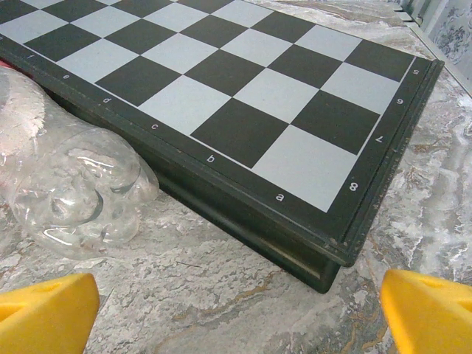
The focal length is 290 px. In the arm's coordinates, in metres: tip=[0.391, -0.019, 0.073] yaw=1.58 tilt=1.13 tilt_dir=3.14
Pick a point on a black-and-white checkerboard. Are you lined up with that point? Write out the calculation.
Black-and-white checkerboard: at (221, 88)
Spot straight below the gripper: (237, 326)
Gap right in the image ~ -0.009 m
Gap up in the image ~ 0.125 m
Image right, in the arm's axes = (cos(yaw), sin(yaw)) = (cos(1.58), sin(1.58)) = (-0.009, 1.000)
Image up, in the arm's axes = (-sin(yaw), cos(yaw)) = (-1.000, -0.009)
Move = gap right * image right + gap up * image up = -0.009 * (-0.009, 1.000) + 0.125 * (-1.000, -0.009) = (-0.125, -0.010) m
New position = tip + move = (0.391, -0.019) + (-0.125, -0.010) = (0.266, -0.029) m
Distance to move = sqrt((-0.125)**2 + (-0.010)**2) = 0.125 m
Lined up (within 0.02 m)? 0.125 >= 0.02, so no
